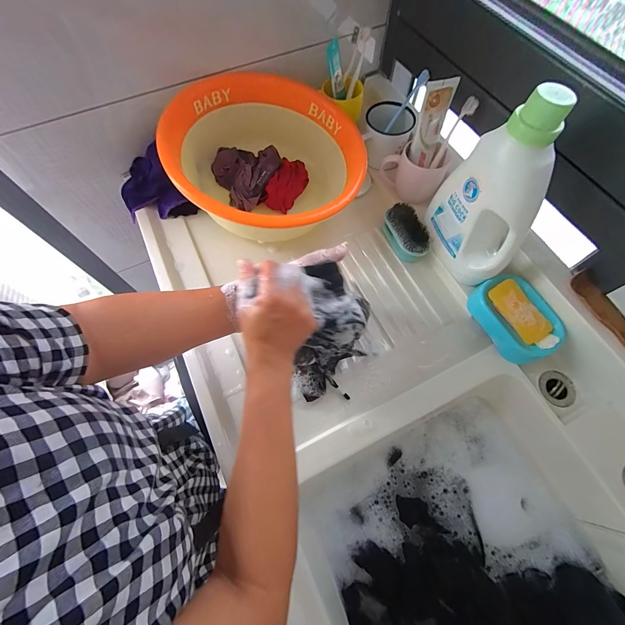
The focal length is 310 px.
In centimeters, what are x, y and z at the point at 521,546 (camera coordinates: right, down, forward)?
(33.4, 37.3, 49.0)

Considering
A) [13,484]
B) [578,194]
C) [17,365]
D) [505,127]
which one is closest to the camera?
[13,484]

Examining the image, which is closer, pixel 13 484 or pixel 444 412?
pixel 13 484

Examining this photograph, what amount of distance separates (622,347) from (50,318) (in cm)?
70.7

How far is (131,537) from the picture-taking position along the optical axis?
0.713ft

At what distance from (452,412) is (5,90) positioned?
122.8cm

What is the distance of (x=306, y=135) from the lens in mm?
640

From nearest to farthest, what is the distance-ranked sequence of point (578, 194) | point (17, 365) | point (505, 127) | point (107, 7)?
point (17, 365) < point (505, 127) < point (578, 194) < point (107, 7)

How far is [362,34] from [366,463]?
2.569ft

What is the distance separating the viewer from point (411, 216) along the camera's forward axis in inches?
22.86

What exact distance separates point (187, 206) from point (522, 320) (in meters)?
0.634

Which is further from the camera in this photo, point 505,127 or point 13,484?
point 505,127

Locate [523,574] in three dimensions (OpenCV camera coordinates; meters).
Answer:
(0.328, 0.406, 0.476)

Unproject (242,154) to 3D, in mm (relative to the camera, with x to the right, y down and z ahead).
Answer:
(-145, -327, 638)

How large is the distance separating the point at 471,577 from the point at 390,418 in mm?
279

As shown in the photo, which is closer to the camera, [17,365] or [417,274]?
[17,365]

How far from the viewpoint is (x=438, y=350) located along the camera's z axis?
1.720 feet

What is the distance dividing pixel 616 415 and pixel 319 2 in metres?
0.874

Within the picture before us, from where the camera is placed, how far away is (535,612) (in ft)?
1.450

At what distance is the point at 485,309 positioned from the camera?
51.5cm

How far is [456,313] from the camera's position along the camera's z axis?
22.10 inches

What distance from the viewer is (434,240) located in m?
0.566

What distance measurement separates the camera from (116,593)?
7.07 inches
